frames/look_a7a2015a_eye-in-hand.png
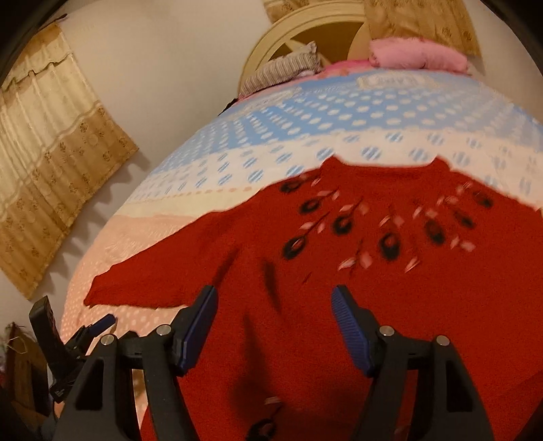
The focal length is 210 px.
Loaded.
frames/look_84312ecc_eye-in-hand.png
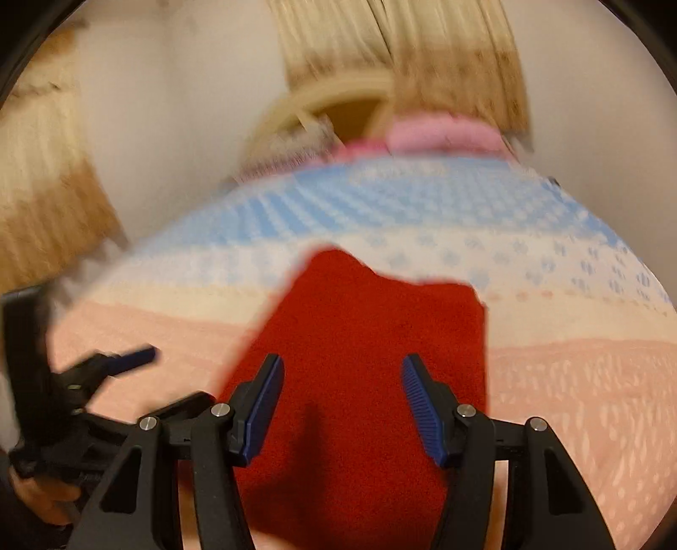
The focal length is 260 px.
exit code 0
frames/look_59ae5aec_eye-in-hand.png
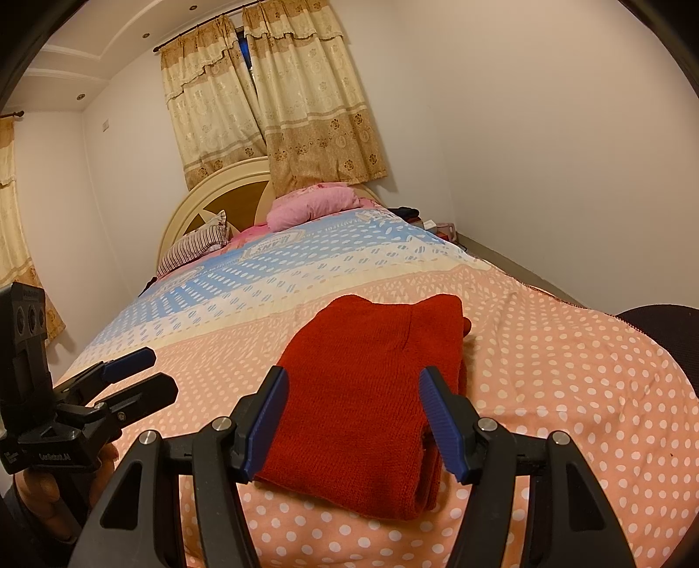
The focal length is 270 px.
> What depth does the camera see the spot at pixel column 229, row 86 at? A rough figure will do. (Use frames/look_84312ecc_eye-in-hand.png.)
134cm.
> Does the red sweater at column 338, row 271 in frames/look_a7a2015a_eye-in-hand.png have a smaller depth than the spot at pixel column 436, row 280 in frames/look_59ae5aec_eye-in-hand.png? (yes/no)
Yes.
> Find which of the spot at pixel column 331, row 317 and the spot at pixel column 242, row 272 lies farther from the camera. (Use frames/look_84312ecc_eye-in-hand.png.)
The spot at pixel column 242, row 272.
